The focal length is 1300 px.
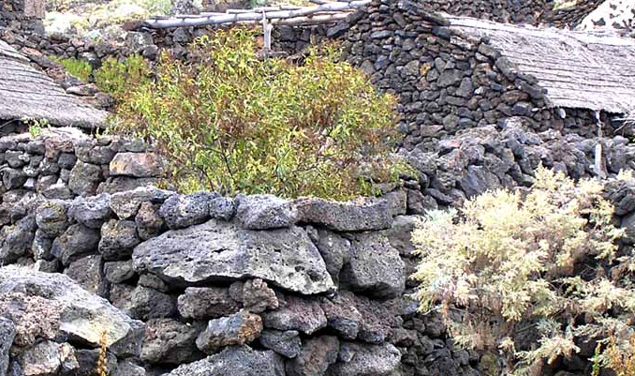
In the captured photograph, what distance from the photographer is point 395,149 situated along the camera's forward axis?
1331 centimetres

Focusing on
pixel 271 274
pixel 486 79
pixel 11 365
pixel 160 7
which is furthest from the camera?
pixel 160 7

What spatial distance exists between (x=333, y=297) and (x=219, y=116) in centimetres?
178

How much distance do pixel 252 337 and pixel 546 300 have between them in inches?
114

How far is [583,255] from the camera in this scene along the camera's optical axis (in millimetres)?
8580

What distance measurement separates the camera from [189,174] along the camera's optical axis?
25.9 feet

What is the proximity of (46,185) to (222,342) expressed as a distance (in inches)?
180

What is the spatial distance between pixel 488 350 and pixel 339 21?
920cm

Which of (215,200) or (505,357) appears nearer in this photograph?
(215,200)

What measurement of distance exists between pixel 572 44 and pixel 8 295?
13.4 metres

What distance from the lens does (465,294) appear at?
314 inches

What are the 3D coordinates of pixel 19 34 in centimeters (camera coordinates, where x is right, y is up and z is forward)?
(-437, 225, 1891)

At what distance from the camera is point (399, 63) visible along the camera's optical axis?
15841 millimetres

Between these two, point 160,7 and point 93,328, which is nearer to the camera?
point 93,328

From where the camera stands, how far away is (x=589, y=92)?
15.7 meters

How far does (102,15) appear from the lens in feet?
111

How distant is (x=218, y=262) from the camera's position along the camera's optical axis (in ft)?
19.6

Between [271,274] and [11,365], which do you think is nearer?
[11,365]

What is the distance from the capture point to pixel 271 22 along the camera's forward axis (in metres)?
17.9

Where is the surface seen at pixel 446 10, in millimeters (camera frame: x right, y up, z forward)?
(2385, 3283, 24305)

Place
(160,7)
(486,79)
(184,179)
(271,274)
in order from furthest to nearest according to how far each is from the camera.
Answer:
(160,7) > (486,79) > (184,179) > (271,274)

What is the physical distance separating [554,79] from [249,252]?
10141 millimetres

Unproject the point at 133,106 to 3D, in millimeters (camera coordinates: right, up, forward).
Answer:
(-1240, 550, 8723)
